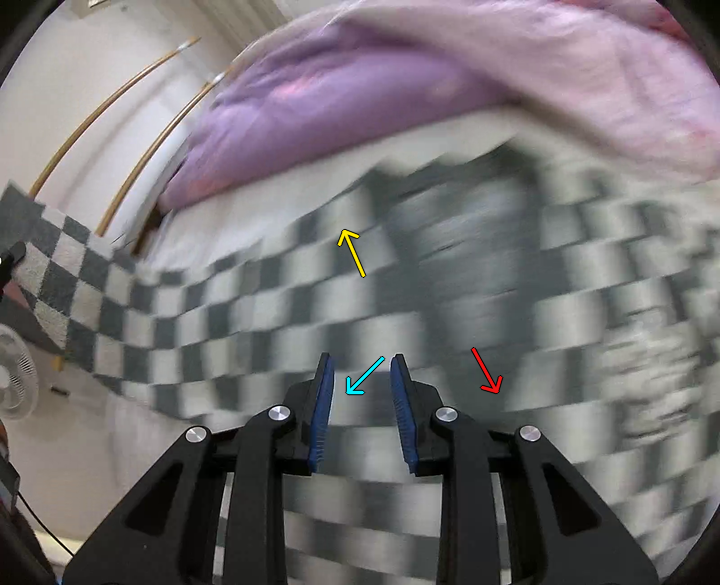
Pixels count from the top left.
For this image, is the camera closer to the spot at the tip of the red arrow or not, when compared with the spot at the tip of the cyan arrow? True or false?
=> True
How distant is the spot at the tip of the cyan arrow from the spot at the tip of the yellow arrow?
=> Best guess: 7.3 inches.
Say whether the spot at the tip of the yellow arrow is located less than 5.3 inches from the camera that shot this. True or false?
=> False
